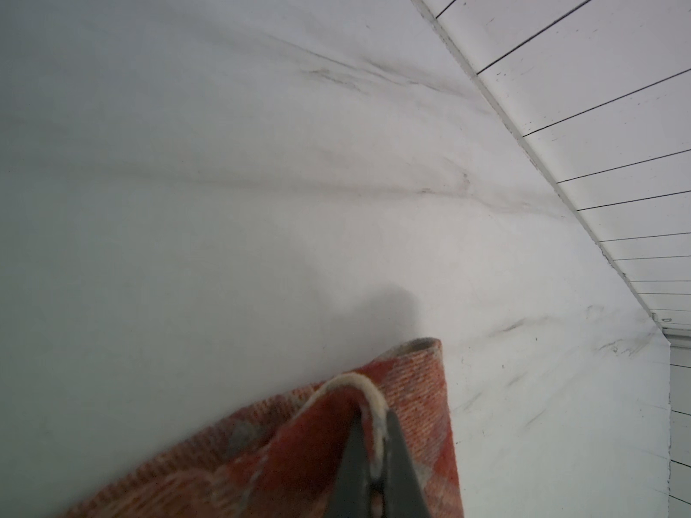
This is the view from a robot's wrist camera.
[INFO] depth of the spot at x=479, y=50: 20 cm
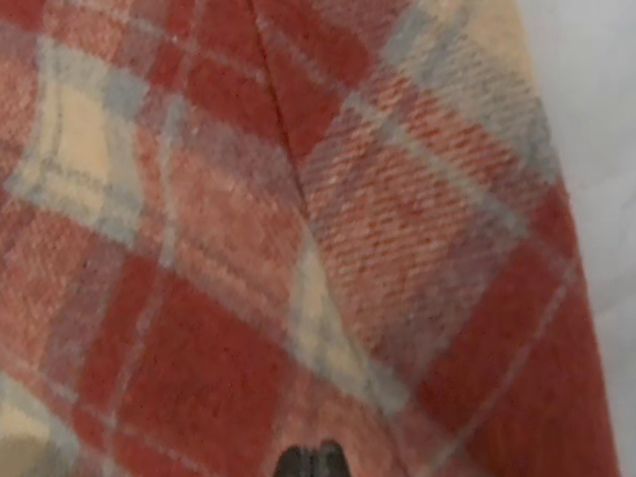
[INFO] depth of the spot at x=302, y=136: 12 cm
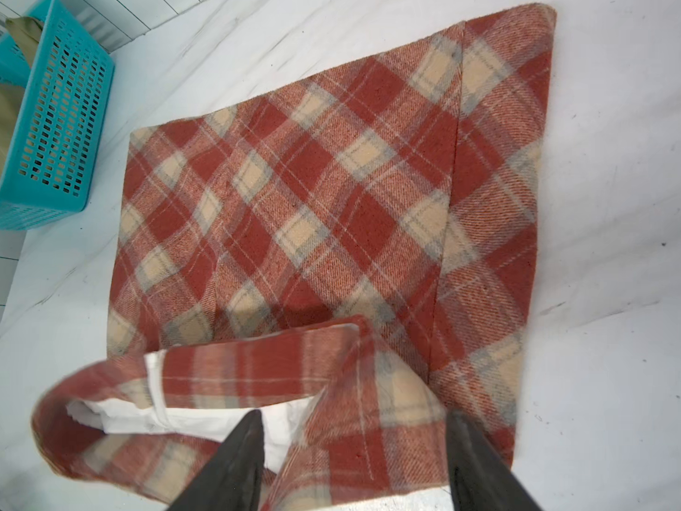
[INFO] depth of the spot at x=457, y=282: 22 cm
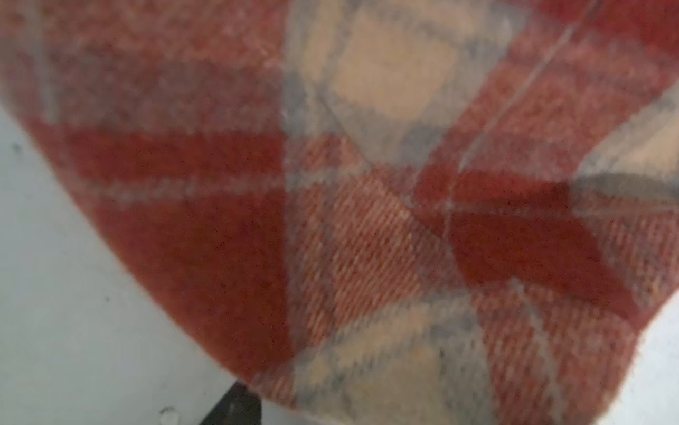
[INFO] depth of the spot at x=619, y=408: 14 cm
